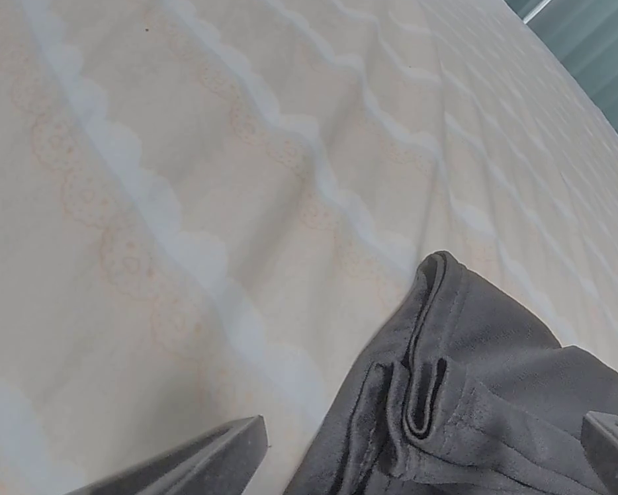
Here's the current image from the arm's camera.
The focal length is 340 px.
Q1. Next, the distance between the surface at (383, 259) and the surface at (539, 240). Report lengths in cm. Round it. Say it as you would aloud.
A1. Sixteen centimetres.

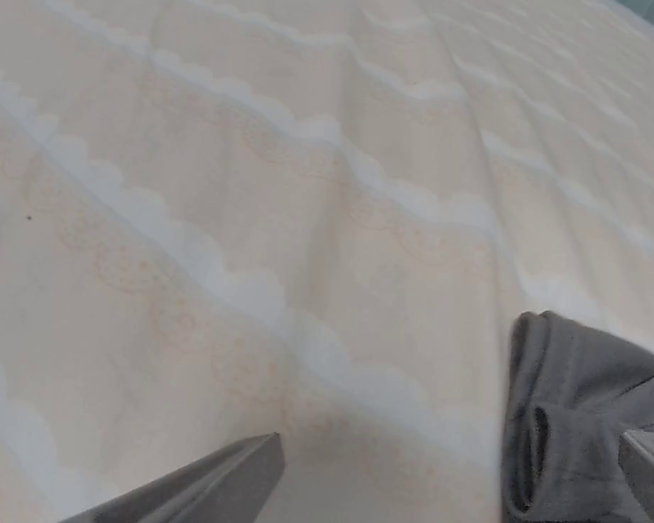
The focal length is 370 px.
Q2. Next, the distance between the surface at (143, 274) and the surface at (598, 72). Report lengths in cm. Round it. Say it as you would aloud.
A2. Forty-three centimetres.

